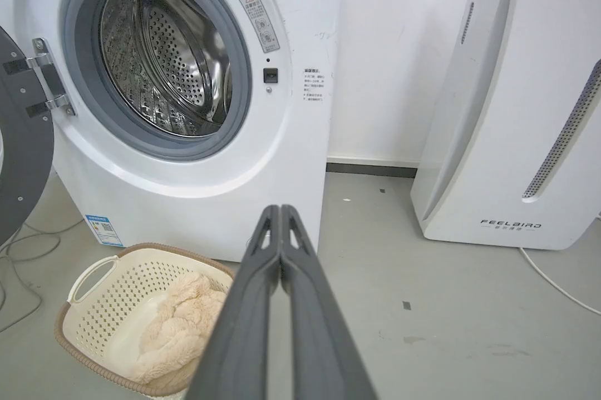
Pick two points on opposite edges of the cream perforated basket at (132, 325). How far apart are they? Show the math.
True size ≈ 26.0 cm
Opposite edges: (109, 379), (167, 246)
Apparent size = √((167 - 109)² + (379 - 246)²) = 145 px
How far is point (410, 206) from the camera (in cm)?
90.1
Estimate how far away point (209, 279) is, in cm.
55.9
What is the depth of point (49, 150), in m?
0.507
